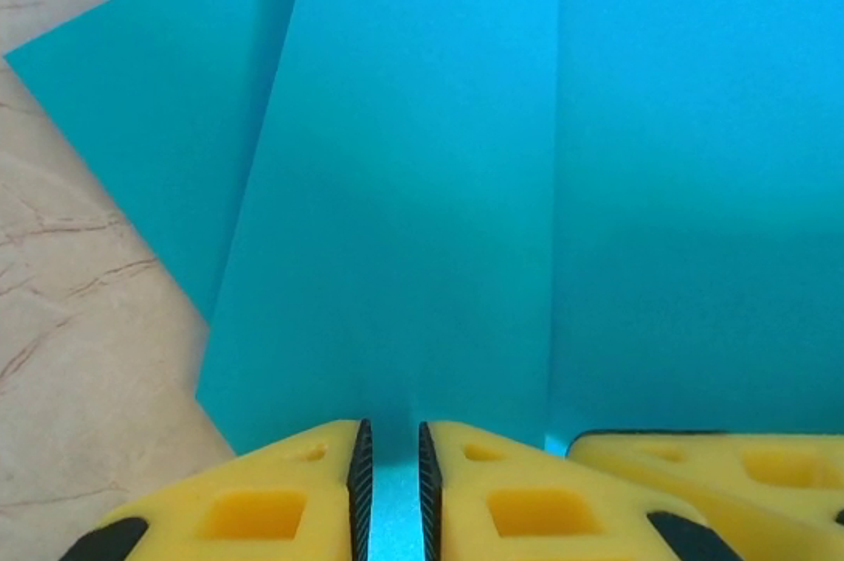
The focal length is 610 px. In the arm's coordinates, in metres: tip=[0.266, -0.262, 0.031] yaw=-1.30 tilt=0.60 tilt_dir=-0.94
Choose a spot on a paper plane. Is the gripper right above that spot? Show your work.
Paper plane: at (523, 158)
Going straight down, the gripper lands at: (389, 447)
Offset right in the image: about 0.023 m
Offset up in the image: about 0.043 m
Image right, in the arm's axes = (cos(yaw), sin(yaw)) = (cos(-1.30), sin(-1.30)) = (0.267, -0.964)
Image up, in the arm's axes = (-sin(yaw), cos(yaw)) = (0.964, 0.267)
Move = offset right * image right + offset up * image up = 0.023 * (0.267, -0.964) + 0.043 * (0.964, 0.267) = (0.048, -0.011) m
New position = tip + move = (0.266, -0.262) + (0.048, -0.011) = (0.314, -0.273) m
Distance to move = sqrt(0.048^2 + (-0.011)^2) = 0.049 m
Lined up (within 0.02 m)? 0.049 >= 0.02, so no
